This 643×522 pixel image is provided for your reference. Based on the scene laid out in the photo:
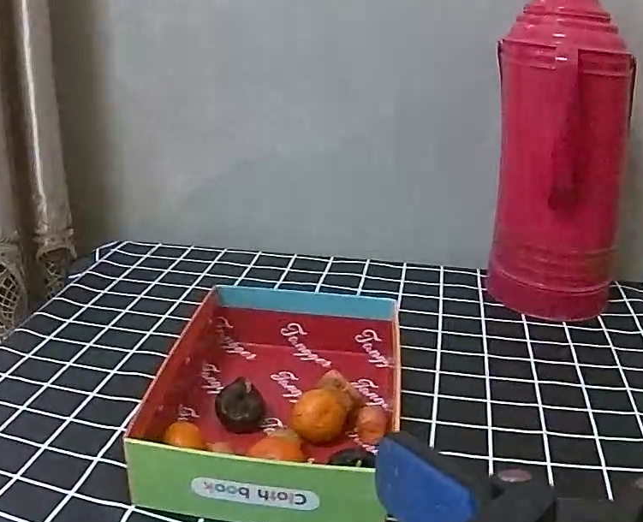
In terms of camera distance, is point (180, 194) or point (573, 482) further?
point (180, 194)

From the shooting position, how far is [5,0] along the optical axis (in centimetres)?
67.1

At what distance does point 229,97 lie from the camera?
2.524ft

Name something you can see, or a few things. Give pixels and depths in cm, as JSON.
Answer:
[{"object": "tall red thermos", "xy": [560, 147], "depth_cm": 55.8}, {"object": "colourful open cardboard box", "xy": [260, 498], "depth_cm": 35.2}, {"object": "dark fruit", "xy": [241, 404], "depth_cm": 44.7}]

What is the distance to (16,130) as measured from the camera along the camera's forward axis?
2.381 ft

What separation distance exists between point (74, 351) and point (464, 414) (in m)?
0.349

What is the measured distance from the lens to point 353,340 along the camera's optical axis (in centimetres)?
56.0

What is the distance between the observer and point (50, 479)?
385mm

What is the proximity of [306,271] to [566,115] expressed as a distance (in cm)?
34.6

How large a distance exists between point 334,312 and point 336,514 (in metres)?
0.227

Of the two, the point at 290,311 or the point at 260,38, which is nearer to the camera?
the point at 290,311

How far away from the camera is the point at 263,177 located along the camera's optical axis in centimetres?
79.4

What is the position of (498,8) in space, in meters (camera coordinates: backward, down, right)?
(-0.681, -0.288, 0.217)

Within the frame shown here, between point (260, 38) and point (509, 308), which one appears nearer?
point (509, 308)

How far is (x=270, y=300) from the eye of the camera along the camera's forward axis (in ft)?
1.829

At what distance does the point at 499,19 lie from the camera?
68.5 centimetres

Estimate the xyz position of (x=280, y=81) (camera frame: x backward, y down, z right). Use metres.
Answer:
(-0.752, -0.216, -0.044)

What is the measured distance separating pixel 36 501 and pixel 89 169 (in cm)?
56.4
